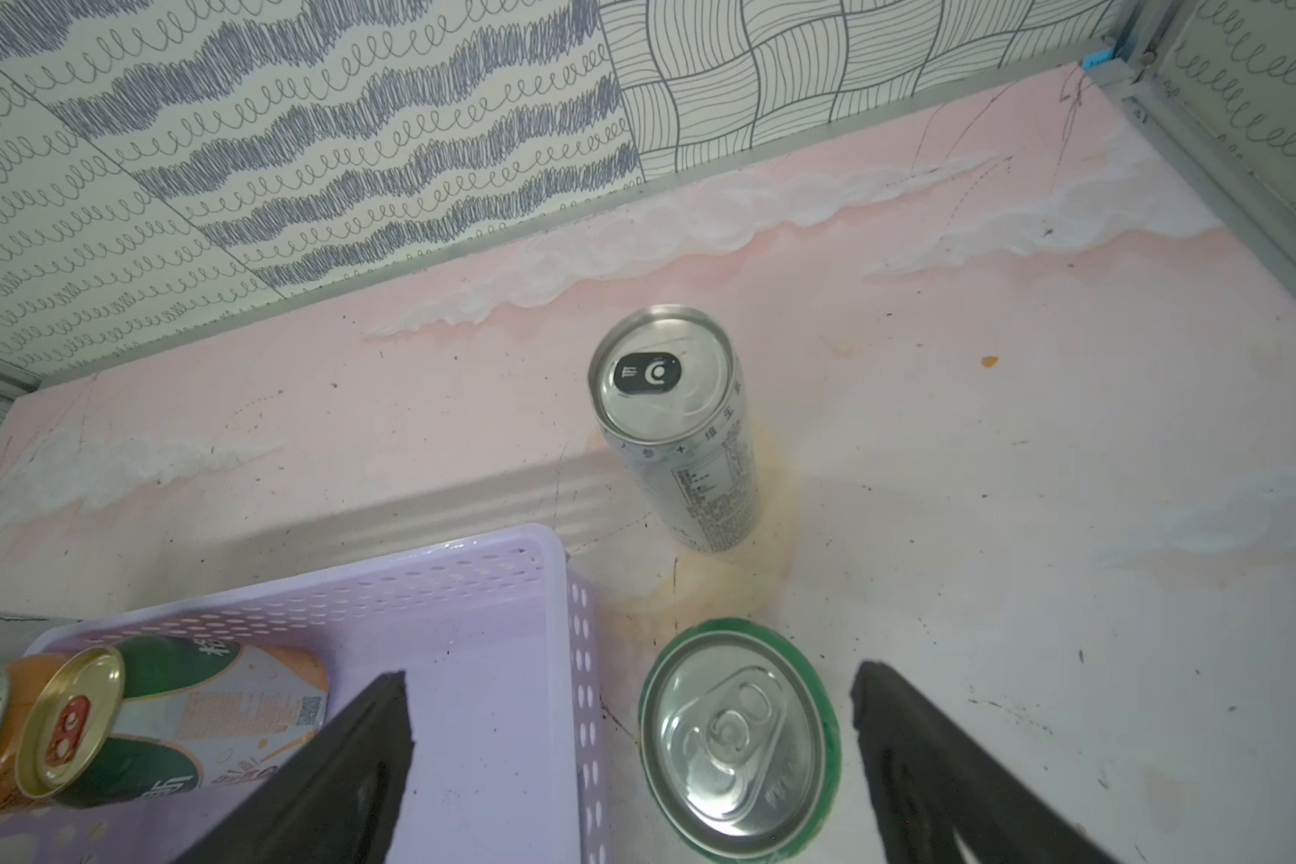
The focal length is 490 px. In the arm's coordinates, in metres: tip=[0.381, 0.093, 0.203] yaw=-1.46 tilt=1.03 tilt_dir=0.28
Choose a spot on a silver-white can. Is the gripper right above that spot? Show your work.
Silver-white can: pixel (666, 372)
Going straight down, the gripper lands at: (693, 712)
Offset right in the image ~ 0.002 m
Offset up in the image ~ 0.097 m
Image right, in the arm's axes = (cos(yaw), sin(yaw)) = (cos(-1.46), sin(-1.46)) = (0.111, -0.994)
Image up, in the arm's axes = (-sin(yaw), cos(yaw)) = (0.994, 0.111)
Move = offset right * image right + offset up * image up = 0.002 * (0.111, -0.994) + 0.097 * (0.994, 0.111) = (0.097, 0.009) m
Target = tip + move = (0.381, 0.093) + (0.097, 0.009) = (0.478, 0.102) m
Distance to move = sqrt(0.097**2 + 0.009**2) = 0.097 m
Lined up (within 0.02 m)? 0.097 >= 0.02, so no
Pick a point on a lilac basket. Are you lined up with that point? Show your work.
Lilac basket: pixel (470, 614)
Going straight down, the gripper lands at: (693, 712)
Offset right in the image ~ -0.155 m
Offset up in the image ~ 0.054 m
Image right, in the arm's axes = (cos(yaw), sin(yaw)) = (cos(-1.46), sin(-1.46)) = (0.111, -0.994)
Image up, in the arm's axes = (-sin(yaw), cos(yaw)) = (0.994, 0.111)
Move = offset right * image right + offset up * image up = -0.155 * (0.111, -0.994) + 0.054 * (0.994, 0.111) = (0.036, 0.160) m
Target = tip + move = (0.381, 0.093) + (0.036, 0.160) = (0.417, 0.253) m
Distance to move = sqrt(0.036**2 + 0.160**2) = 0.164 m
Lined up (within 0.02 m)? 0.164 >= 0.02, so no
